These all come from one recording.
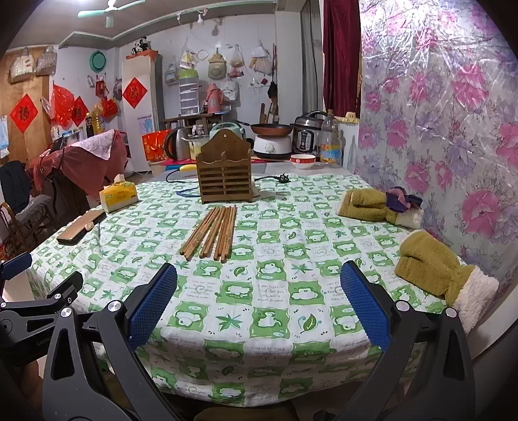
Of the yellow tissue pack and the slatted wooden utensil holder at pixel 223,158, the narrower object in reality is the yellow tissue pack.
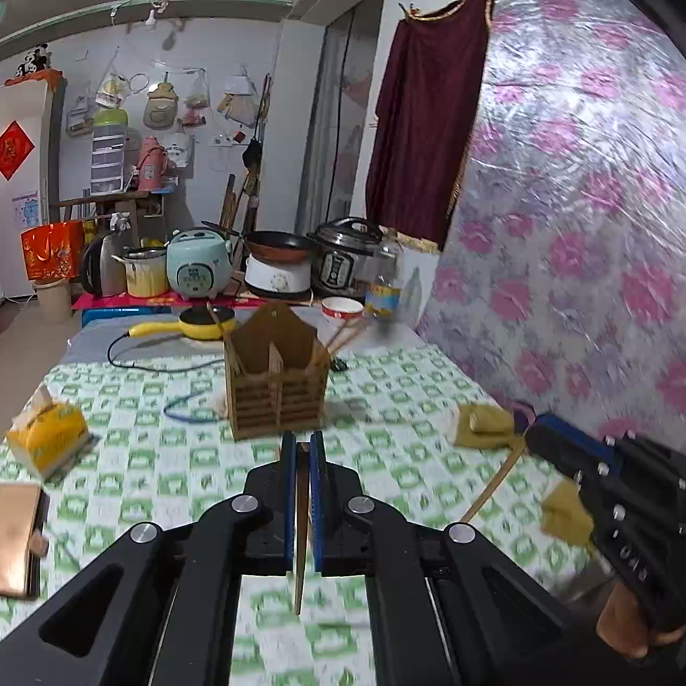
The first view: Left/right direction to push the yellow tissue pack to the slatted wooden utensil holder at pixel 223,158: right.
